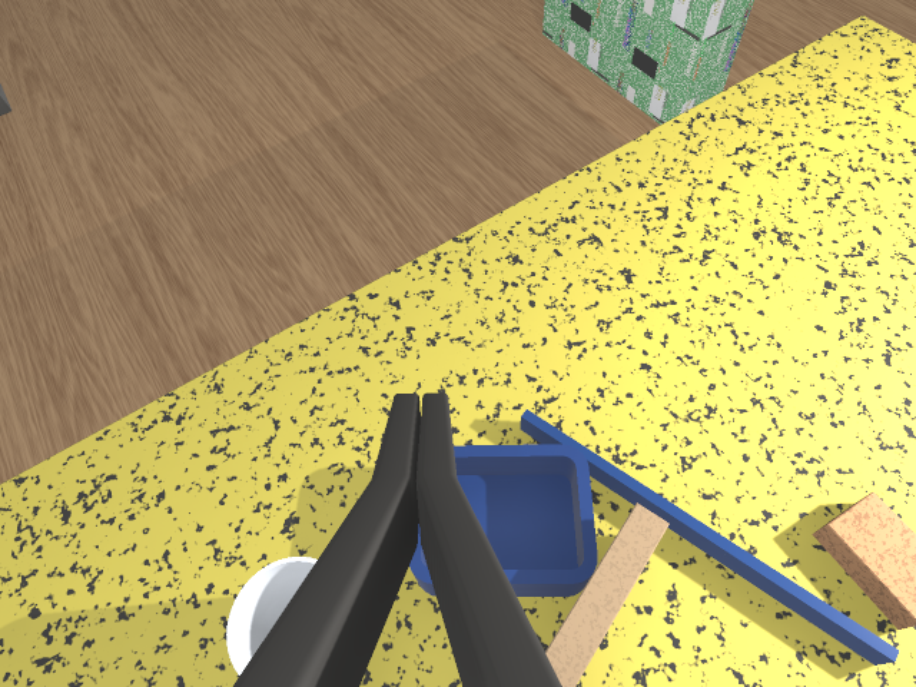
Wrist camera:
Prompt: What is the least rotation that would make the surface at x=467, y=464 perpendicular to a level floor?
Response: 0 deg

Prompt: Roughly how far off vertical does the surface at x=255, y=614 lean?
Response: 2 deg

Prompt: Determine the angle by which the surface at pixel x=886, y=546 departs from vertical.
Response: 90 deg

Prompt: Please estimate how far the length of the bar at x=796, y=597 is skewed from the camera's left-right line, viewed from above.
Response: 38 deg

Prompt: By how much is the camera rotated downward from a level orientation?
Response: 58 deg

